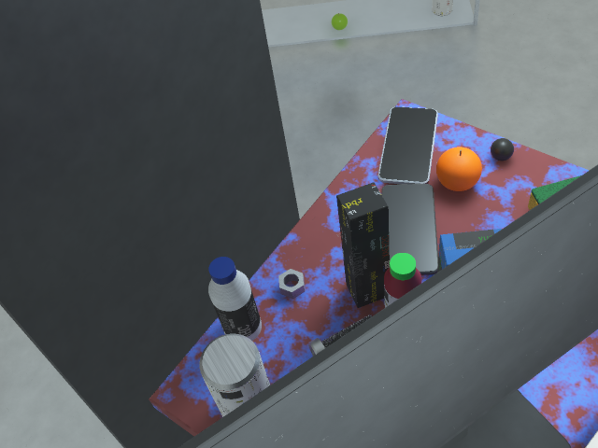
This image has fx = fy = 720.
| the phone located at (413, 224) depth from viewpoint (cm) | 99 |
| nearer of the nut located at (289, 277) and the can located at (233, 371) | can |
| sensor-to-ball located at (502, 149) distance (cm) | 103 |
| lens-to-surface at (318, 189) distance (cm) | 220 |
| closer: the surface at (132, 368) or the surface at (545, 184) | surface at (545, 184) |
| the surface at (456, 34) depth from viewpoint (cm) | 255 |
| depth order the surface at (400, 121) vs the surface at (409, 324) - farther | surface at (400, 121) |
